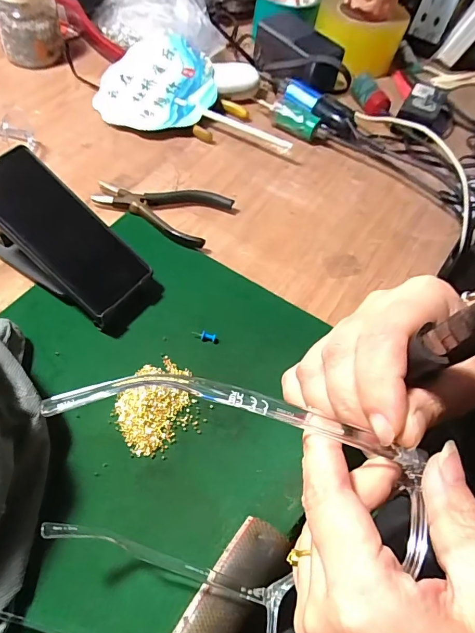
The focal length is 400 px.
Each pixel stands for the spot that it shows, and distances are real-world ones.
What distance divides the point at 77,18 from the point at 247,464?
26.91 inches

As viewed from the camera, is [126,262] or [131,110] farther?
[131,110]

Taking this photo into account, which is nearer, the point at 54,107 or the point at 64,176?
the point at 64,176

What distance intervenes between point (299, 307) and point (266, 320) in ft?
0.130

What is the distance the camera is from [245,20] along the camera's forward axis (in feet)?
2.480

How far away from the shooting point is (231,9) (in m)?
0.751

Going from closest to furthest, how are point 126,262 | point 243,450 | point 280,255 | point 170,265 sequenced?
point 243,450
point 126,262
point 170,265
point 280,255

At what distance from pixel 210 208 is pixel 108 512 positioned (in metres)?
0.342

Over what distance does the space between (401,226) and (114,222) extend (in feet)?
1.051

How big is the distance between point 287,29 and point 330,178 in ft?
0.774

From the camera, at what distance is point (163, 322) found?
377 mm

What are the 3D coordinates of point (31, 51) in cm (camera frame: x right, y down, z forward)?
(-28.0, -33.8, 59.3)

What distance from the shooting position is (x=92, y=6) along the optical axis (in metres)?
0.697

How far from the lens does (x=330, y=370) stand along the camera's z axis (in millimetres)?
173

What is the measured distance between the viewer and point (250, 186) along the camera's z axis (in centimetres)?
51.7

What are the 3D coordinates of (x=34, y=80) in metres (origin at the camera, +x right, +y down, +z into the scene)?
(-0.281, -0.307, 0.596)

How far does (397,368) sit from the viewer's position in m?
0.156

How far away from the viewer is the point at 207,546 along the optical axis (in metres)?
0.257

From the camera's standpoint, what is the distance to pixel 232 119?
1.877 feet

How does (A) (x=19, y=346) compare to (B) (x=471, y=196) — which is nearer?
(A) (x=19, y=346)

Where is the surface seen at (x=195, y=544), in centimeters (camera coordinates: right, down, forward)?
(-2.9, 16.3, 25.6)

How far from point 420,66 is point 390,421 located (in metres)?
0.739

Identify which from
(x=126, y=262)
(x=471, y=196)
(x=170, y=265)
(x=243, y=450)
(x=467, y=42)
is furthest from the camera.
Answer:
(x=467, y=42)
